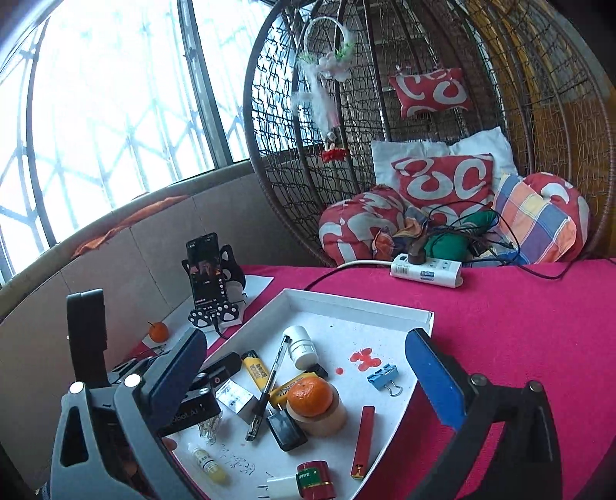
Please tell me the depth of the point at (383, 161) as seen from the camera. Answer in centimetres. approx. 79.9 centimetres
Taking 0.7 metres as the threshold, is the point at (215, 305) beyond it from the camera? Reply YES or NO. NO
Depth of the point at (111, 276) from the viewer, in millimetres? approx. 376 millimetres
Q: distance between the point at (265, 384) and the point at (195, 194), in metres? approx. 0.529 metres
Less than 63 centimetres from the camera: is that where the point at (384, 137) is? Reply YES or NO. NO
